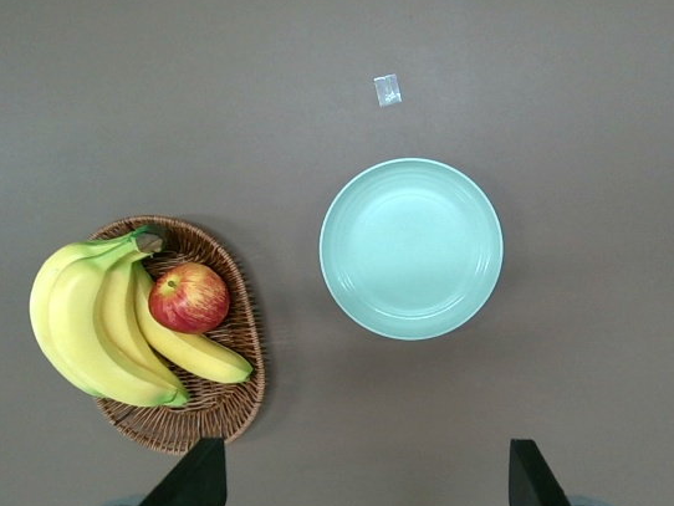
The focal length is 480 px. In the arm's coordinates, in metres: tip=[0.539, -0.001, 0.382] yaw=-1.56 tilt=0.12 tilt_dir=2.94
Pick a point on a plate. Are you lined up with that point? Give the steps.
Plate: pixel (413, 246)
Where the gripper would land: (398, 253)
Offset right in the picture ≈ 0.017 m
Offset up in the picture ≈ 0.008 m
Picture right, in the arm's axes = (cos(yaw), sin(yaw)) = (cos(-1.56), sin(-1.56)) = (0.011, -1.000)
Picture up, in the arm's axes = (-sin(yaw), cos(yaw)) = (1.000, 0.011)
Move = offset right × picture right + offset up × picture up = 0.017 × (0.011, -1.000) + 0.008 × (1.000, 0.011) = (0.008, -0.017) m
Goal = tip + move = (0.539, -0.001) + (0.008, -0.017) = (0.547, -0.018) m
Distance to move = √(0.008² + (-0.017)²) = 0.019 m
Lined up (within 0.02 m)? 0.019 < 0.02, so yes
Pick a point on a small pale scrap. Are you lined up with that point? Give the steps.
Small pale scrap: pixel (387, 90)
Where the gripper would land: (398, 253)
Offset right in the picture ≈ -0.008 m
Offset up in the picture ≈ 0.174 m
Picture right, in the arm's axes = (cos(yaw), sin(yaw)) = (cos(-1.56), sin(-1.56)) = (0.011, -1.000)
Picture up, in the arm's axes = (-sin(yaw), cos(yaw)) = (1.000, 0.011)
Move = offset right × picture right + offset up × picture up = -0.008 × (0.011, -1.000) + 0.174 × (1.000, 0.011) = (0.174, 0.010) m
Goal = tip + move = (0.539, -0.001) + (0.174, 0.010) = (0.713, 0.009) m
Distance to move = √(0.174² + 0.010²) = 0.174 m
Lined up (within 0.02 m)? 0.174 ≥ 0.02, so no
